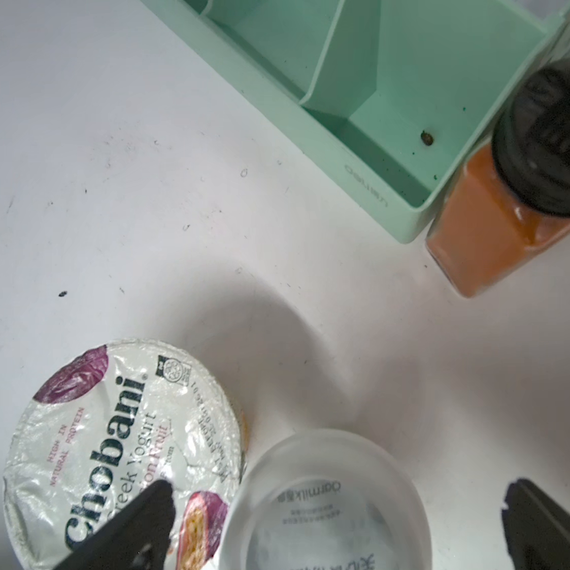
How far past the fingertips, in the pointing direction, is the Chobani cup? Reply in plain English.
Along the gripper's pointing direction, the Chobani cup lies ahead of the fingertips by 4.1 cm.
Could you work out how far sideways the hand needs to shift to line up with the Chobani cup? Reply in plain English.
Laterally, the Chobani cup lies away from the gripper tips by 8.6 cm to the left.
